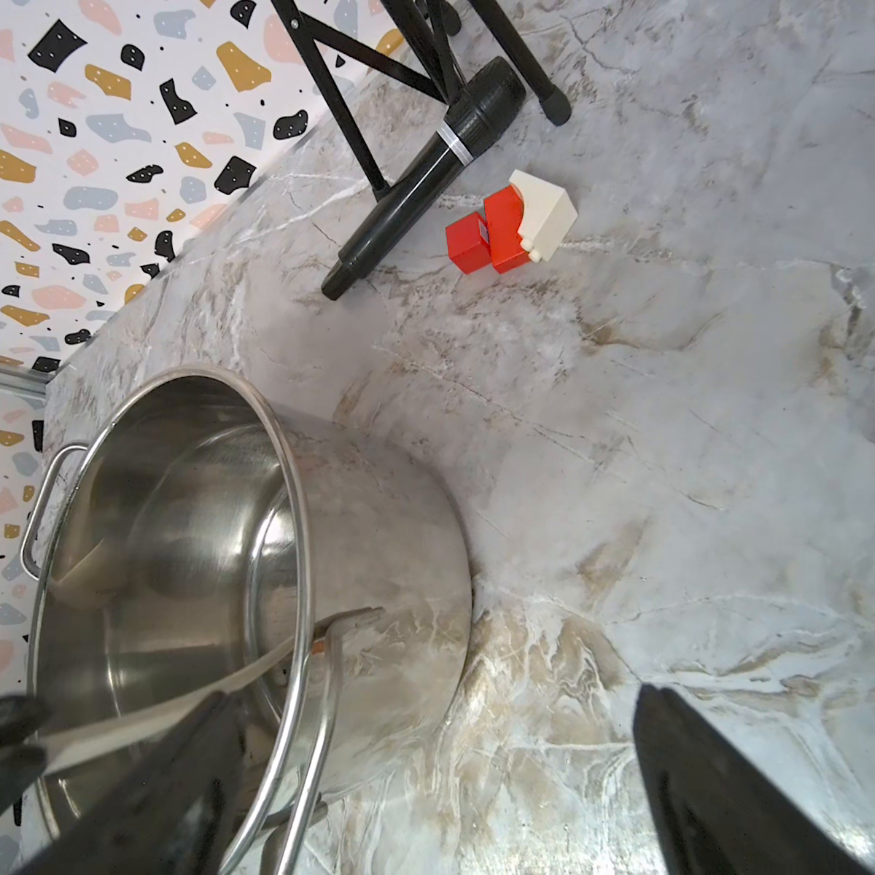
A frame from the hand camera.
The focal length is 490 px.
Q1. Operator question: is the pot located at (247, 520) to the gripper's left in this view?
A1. yes

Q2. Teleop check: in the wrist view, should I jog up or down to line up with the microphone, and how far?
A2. 12.6 centimetres up

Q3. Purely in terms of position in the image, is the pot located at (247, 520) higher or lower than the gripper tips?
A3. higher

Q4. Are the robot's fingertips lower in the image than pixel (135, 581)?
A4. yes

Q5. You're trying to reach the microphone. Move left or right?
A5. right

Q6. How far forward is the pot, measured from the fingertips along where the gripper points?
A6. approximately 28.8 centimetres

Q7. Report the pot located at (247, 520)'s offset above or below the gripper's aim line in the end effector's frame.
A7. 16.6 centimetres down

